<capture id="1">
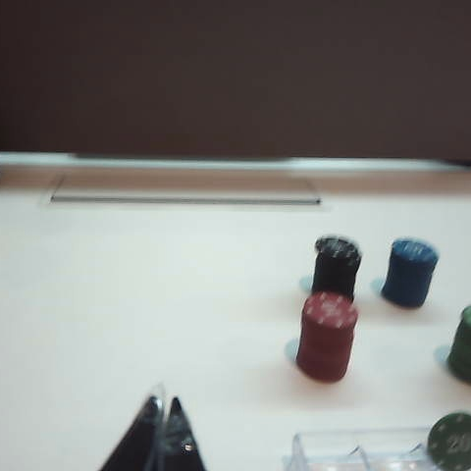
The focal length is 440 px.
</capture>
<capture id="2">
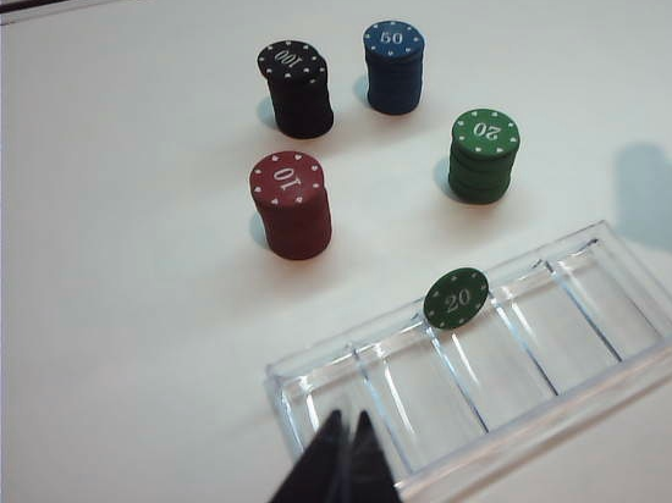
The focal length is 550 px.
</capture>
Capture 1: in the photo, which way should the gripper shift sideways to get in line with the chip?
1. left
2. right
2
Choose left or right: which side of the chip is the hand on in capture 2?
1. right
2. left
2
